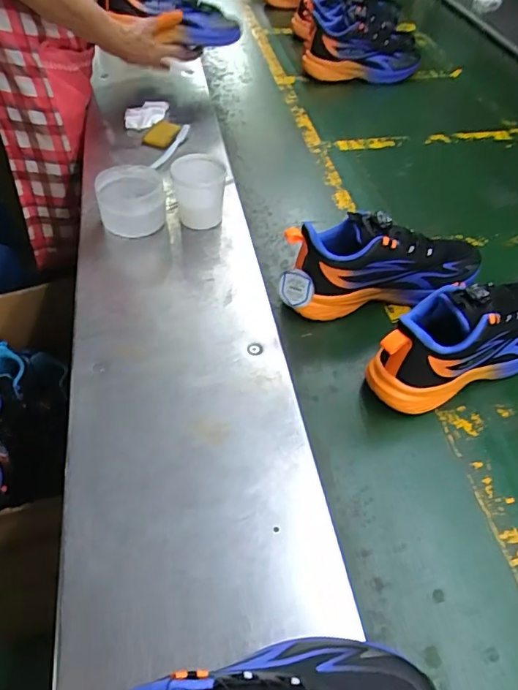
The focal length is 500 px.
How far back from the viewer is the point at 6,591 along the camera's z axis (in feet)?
2.580

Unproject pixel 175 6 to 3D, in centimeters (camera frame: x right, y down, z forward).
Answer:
(-14.7, -59.3, 88.4)

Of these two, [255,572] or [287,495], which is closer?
[255,572]

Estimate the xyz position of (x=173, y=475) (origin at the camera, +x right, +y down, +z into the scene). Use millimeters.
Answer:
(-83, 126, 485)

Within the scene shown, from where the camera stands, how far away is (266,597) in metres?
0.418

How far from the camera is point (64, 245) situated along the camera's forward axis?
3.390 feet

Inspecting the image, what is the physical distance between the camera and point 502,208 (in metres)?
0.841

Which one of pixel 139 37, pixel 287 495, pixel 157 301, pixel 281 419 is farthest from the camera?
pixel 139 37

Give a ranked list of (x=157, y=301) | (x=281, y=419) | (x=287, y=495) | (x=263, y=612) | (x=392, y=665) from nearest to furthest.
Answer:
1. (x=392, y=665)
2. (x=263, y=612)
3. (x=287, y=495)
4. (x=281, y=419)
5. (x=157, y=301)

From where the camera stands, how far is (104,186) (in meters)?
0.695

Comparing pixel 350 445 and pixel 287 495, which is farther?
pixel 350 445

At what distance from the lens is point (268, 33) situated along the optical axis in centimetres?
132.8

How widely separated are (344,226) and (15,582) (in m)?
0.717

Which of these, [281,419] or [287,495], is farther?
[281,419]

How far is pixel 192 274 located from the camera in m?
0.669

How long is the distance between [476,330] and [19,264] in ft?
4.309

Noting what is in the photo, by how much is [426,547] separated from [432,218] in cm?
53.1

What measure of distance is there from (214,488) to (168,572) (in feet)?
0.273

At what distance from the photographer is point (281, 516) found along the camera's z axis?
18.14 inches

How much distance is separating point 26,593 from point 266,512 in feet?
1.865

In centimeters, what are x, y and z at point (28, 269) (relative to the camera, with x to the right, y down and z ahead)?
(-66.8, -22.0, 146.6)

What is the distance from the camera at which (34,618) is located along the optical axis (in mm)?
894

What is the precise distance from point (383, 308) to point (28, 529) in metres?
0.555
